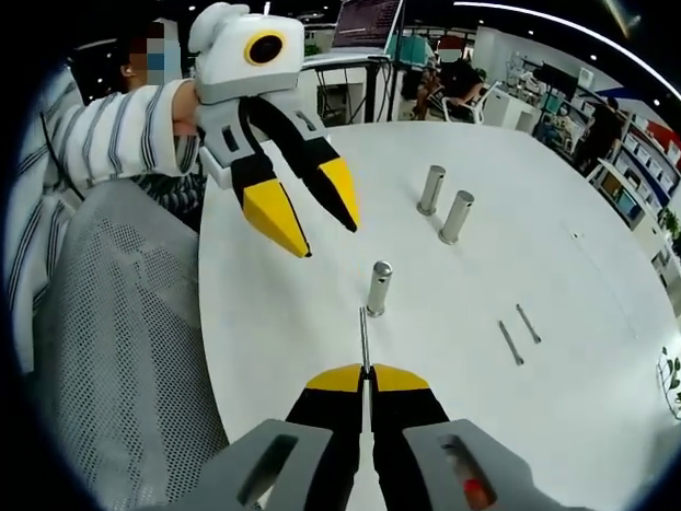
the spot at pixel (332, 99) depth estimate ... 208.7 centimetres
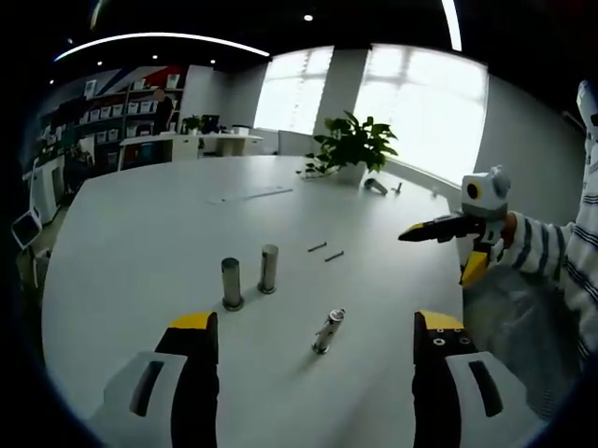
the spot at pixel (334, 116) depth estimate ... 271.6 centimetres
